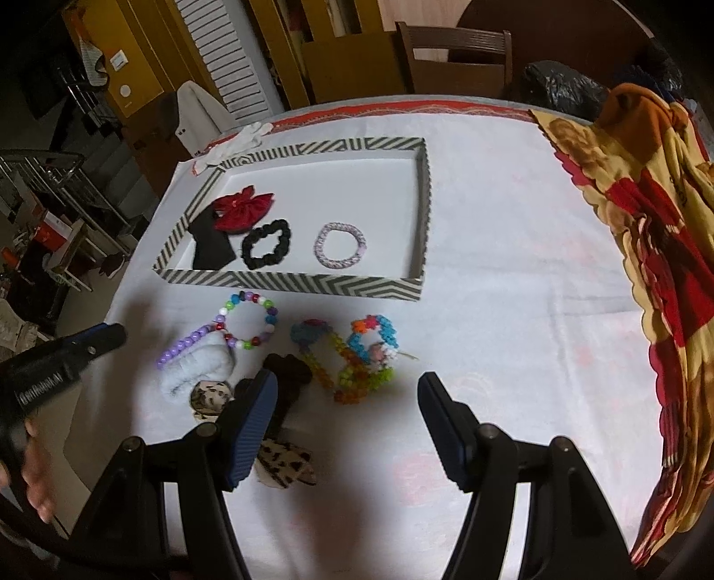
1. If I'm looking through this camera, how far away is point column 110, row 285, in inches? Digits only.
66.1
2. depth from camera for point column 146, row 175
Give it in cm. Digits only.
85.9
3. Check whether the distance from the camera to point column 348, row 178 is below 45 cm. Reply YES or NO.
YES
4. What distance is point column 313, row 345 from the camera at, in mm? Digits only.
235
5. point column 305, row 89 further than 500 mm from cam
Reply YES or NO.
YES
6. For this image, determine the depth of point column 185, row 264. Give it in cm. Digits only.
32.5
